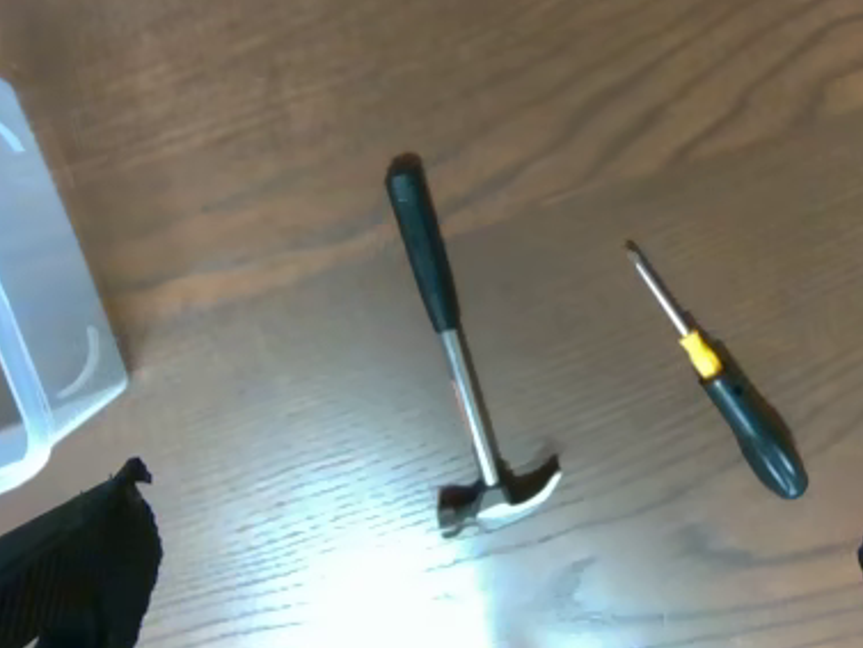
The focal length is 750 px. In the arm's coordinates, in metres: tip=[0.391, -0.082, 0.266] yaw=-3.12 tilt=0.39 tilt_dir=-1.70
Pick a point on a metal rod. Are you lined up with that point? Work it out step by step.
Metal rod: at (456, 351)
Where the gripper would land: (472, 315)
Offset right in the picture ≈ -0.007 m
Offset up in the picture ≈ -0.018 m
Picture right, in the arm's axes = (cos(yaw), sin(yaw)) = (cos(-3.12), sin(-3.12)) = (-1.000, -0.022)
Picture up, in the arm's axes = (-sin(yaw), cos(yaw)) = (0.022, -1.000)
Move = offset right × picture right + offset up × picture up = -0.007 × (-1.000, -0.022) + (-0.018) × (0.022, -1.000) = (0.007, 0.018) m
Target = tip + move = (0.391, -0.082) + (0.007, 0.018) = (0.398, -0.064) m
Distance to move = √(0.007² + 0.018²) = 0.019 m
Lined up (within 0.02 m)? 0.019 < 0.02, so yes
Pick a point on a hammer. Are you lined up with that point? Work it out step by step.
Hammer: at (488, 502)
Where the gripper would land: (472, 315)
Offset right in the picture ≈ 0.009 m
Offset up in the picture ≈ -0.094 m
Picture right, in the arm's axes = (cos(yaw), sin(yaw)) = (cos(-3.12), sin(-3.12)) = (-1.000, -0.022)
Picture up, in the arm's axes = (-sin(yaw), cos(yaw)) = (0.022, -1.000)
Move = offset right × picture right + offset up × picture up = 0.009 × (-1.000, -0.022) + (-0.094) × (0.022, -1.000) = (-0.011, 0.094) m
Target = tip + move = (0.391, -0.082) + (-0.011, 0.094) = (0.380, 0.012) m
Distance to move = √((-0.011)² + 0.094²) = 0.095 m
Lined up (within 0.02 m)? 0.095 ≥ 0.02, so no
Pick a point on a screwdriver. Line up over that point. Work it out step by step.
Screwdriver: at (768, 449)
Where the gripper would land: (472, 315)
Offset right in the picture ≈ 0.147 m
Offset up in the picture ≈ -0.066 m
Picture right, in the arm's axes = (cos(yaw), sin(yaw)) = (cos(-3.12), sin(-3.12)) = (-1.000, -0.022)
Picture up, in the arm's axes = (-sin(yaw), cos(yaw)) = (0.022, -1.000)
Move = offset right × picture right + offset up × picture up = 0.147 × (-1.000, -0.022) + (-0.066) × (0.022, -1.000) = (-0.148, 0.063) m
Target = tip + move = (0.391, -0.082) + (-0.148, 0.063) = (0.243, -0.019) m
Distance to move = √((-0.148)² + 0.063²) = 0.161 m
Already lined up (within 0.02 m)? 0.161 ≥ 0.02, so no
